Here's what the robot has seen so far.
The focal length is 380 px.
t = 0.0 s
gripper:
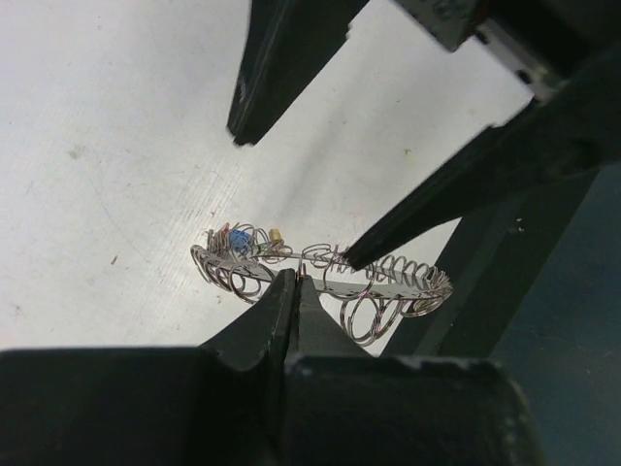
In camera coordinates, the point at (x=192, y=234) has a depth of 45.4 centimetres.
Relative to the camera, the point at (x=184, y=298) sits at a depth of 46.1 centimetres.
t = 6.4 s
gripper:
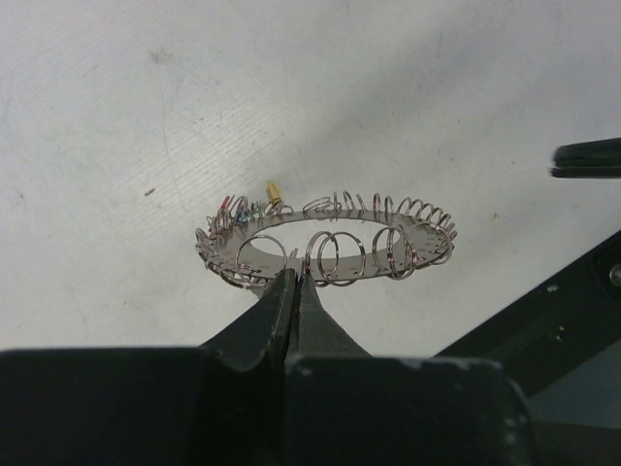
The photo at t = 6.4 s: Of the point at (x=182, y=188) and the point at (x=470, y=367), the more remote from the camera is the point at (x=182, y=188).
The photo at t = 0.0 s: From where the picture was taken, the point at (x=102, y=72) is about 42.5 centimetres away.
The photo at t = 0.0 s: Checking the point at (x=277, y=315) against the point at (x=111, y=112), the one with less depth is the point at (x=277, y=315).
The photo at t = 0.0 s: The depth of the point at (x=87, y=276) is 44.6 centimetres.
